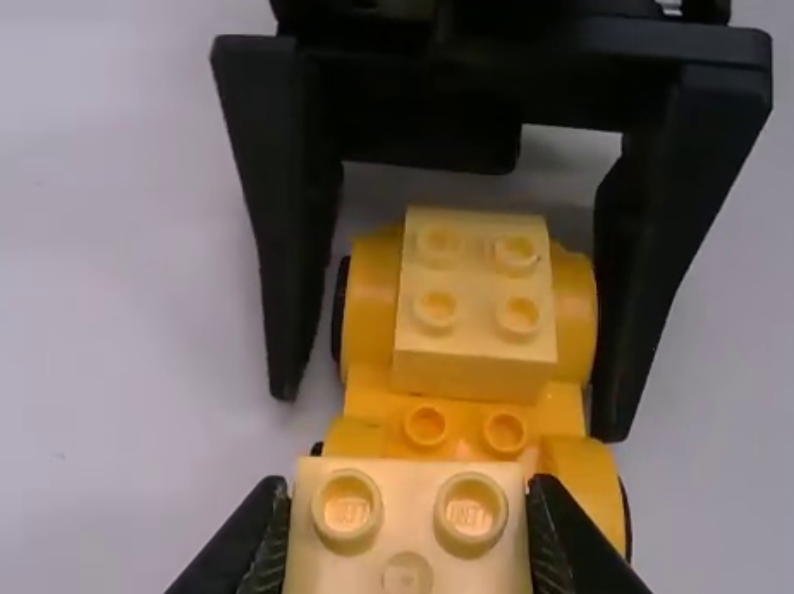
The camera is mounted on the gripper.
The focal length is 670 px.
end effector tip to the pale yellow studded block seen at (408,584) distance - 1.1 cm.
